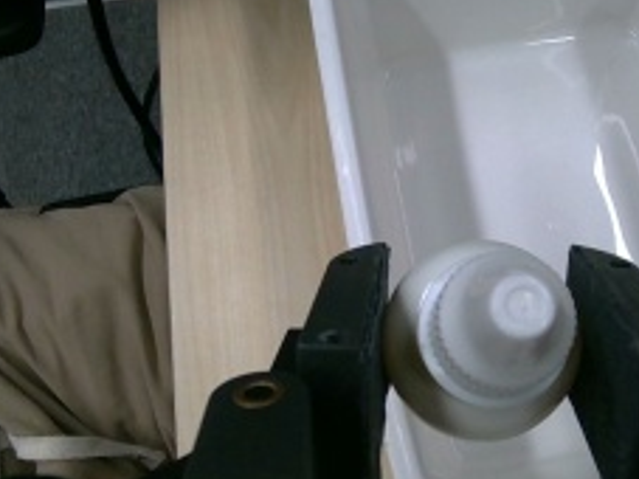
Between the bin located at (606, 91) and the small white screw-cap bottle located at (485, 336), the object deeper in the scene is the bin.
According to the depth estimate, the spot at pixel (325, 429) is 76mm from the camera.
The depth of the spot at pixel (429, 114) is 325mm.
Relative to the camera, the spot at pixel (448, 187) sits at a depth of 310mm.
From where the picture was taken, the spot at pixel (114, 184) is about 1143mm away.
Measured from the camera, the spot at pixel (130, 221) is 434mm away.
